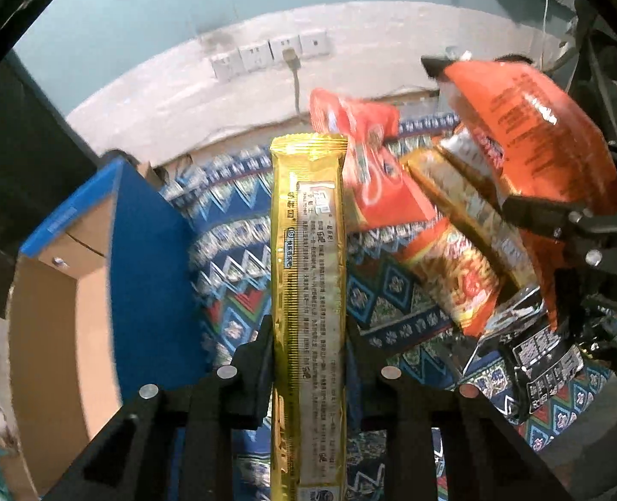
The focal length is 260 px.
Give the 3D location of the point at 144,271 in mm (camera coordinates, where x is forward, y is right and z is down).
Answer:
(163, -118, 14)

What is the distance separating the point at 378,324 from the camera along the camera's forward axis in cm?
21.0

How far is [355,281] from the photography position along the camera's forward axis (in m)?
0.227

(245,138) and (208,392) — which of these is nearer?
(208,392)

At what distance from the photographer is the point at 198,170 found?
288 millimetres

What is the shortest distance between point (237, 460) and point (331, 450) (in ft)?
0.453

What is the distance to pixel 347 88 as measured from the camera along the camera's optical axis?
76.2 cm

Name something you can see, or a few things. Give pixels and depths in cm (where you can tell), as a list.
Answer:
- black-and-silver packet (540, 351)
- patterned tablecloth (240, 232): 24.0 cm
- gold-brown packet (463, 210): 21.8 cm
- long gold snack packet (309, 292): 10.6 cm
- orange noodle-stick bag (458, 274): 18.6 cm
- red-orange snack bag (373, 172): 21.9 cm

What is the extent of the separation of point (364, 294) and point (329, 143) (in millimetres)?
136

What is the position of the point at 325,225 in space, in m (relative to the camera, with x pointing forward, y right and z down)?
(0.115, 0.007, -0.011)

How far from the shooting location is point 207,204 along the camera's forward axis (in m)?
0.256

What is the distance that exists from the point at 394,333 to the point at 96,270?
369 mm

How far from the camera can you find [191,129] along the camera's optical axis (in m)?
0.740

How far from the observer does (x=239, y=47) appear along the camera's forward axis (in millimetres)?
545

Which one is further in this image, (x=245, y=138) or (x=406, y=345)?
(x=245, y=138)

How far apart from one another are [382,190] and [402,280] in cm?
8.3

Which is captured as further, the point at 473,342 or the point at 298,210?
the point at 473,342

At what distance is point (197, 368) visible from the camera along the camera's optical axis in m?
0.183
